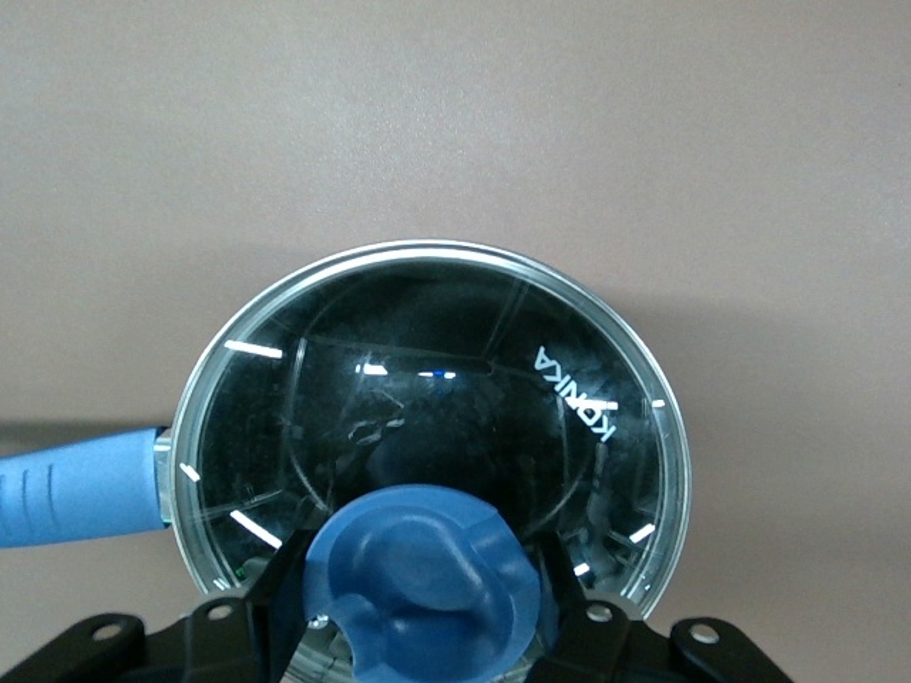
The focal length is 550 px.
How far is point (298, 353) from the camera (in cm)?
19.1
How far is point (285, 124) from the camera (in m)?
0.24
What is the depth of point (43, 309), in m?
0.26
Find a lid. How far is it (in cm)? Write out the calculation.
Pixel: (447, 363)
Opposite edges: (179, 409), (683, 434)
Size in pixels = √((683 − 179)² + (434 − 409)²) = 505 px
Physical size ≈ 17.0 cm
Distance from the camera = focal length × physical size ÷ size in pixels = 550 × 17.0 ÷ 505 = 18.5 cm
